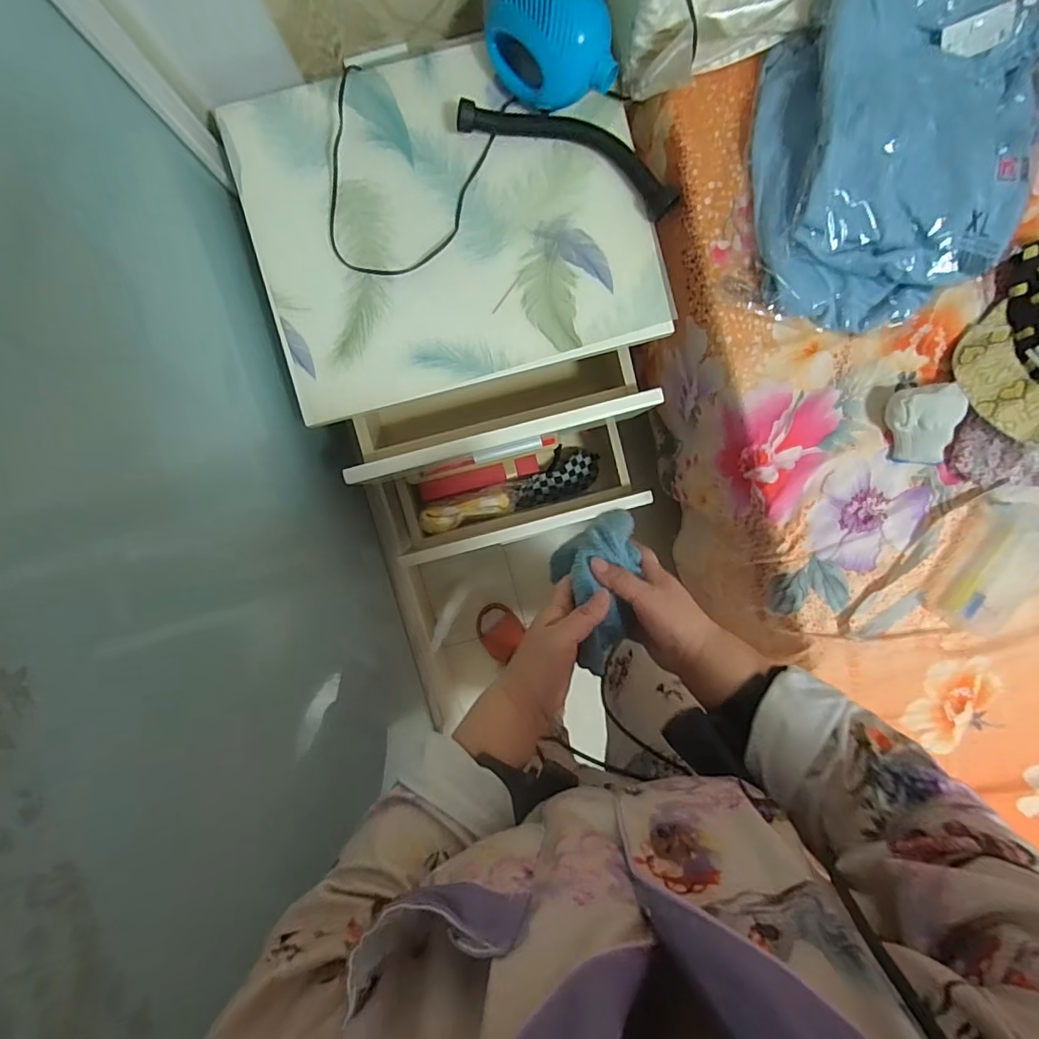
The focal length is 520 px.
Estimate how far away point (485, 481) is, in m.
0.96
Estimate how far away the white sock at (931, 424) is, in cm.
65.4
